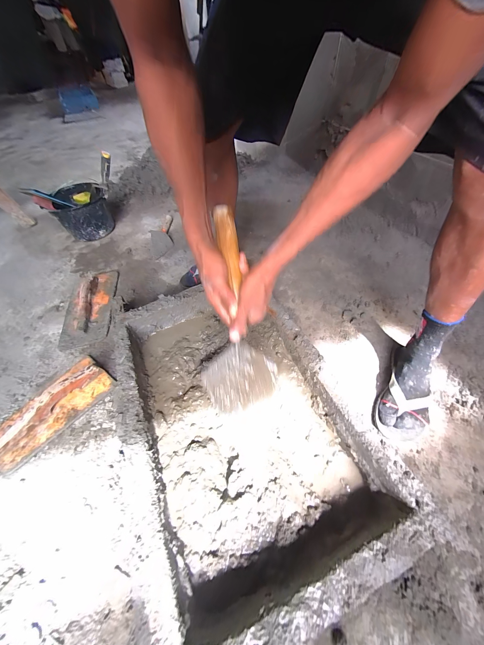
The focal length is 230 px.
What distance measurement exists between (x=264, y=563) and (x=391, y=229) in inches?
45.40

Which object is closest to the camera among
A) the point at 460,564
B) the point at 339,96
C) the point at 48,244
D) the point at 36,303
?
the point at 460,564

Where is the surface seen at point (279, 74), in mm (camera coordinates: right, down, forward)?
(70, -463, 426)

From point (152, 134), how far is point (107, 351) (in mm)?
598

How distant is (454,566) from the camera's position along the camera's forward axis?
391mm

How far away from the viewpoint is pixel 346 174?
0.281 meters

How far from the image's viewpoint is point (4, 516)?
474 millimetres

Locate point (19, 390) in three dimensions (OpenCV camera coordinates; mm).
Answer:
(-632, 192, 647)

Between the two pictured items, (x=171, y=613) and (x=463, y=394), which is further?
(x=463, y=394)

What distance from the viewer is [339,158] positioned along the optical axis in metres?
0.291

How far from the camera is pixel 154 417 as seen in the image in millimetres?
523

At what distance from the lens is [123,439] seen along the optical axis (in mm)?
444

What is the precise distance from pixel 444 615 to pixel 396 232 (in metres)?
1.073

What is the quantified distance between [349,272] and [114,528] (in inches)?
37.08

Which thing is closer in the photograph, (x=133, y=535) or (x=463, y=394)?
(x=133, y=535)

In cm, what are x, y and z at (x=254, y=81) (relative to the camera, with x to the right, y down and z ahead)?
(2.5, -45.1, 42.6)

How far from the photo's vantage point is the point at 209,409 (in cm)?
51.4

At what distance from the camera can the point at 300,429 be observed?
51.4 cm

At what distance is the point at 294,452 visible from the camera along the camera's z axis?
1.611 ft

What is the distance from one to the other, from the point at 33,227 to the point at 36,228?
0.63 inches

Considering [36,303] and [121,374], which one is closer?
[121,374]

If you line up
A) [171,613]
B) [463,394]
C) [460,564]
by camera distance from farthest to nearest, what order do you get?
1. [463,394]
2. [460,564]
3. [171,613]

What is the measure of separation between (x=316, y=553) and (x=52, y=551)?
0.491 m
